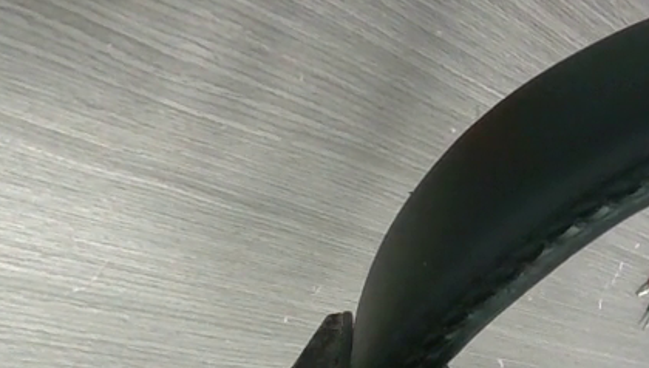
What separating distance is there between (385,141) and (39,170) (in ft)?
0.53

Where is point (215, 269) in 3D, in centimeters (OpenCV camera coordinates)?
(-5.3, 4.2, 33.0)

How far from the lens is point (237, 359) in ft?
1.16

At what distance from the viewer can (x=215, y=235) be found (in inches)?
12.78

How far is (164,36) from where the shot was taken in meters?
0.29

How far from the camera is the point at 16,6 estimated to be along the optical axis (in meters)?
0.26

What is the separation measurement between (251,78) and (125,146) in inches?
2.43

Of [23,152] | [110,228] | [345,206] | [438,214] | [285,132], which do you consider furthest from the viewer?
[345,206]

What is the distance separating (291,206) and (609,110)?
0.876 ft

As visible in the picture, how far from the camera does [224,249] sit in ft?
1.08

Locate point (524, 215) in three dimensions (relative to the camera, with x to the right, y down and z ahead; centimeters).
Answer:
(2.3, 0.4, 7.6)

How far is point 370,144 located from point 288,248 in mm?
68

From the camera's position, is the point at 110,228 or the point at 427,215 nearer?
the point at 427,215

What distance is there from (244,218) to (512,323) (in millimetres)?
217

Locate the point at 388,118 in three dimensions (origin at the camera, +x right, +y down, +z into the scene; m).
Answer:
(0.034, -0.033, 0.346)

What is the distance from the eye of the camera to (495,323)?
43.6 cm

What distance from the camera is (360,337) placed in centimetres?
9.3

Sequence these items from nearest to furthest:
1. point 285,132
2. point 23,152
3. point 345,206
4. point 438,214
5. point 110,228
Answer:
1. point 438,214
2. point 23,152
3. point 110,228
4. point 285,132
5. point 345,206

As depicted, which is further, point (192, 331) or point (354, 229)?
point (354, 229)

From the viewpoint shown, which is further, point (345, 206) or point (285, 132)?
point (345, 206)

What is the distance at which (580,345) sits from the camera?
48.8 centimetres

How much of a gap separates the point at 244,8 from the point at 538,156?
237mm

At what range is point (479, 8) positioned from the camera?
0.35 m
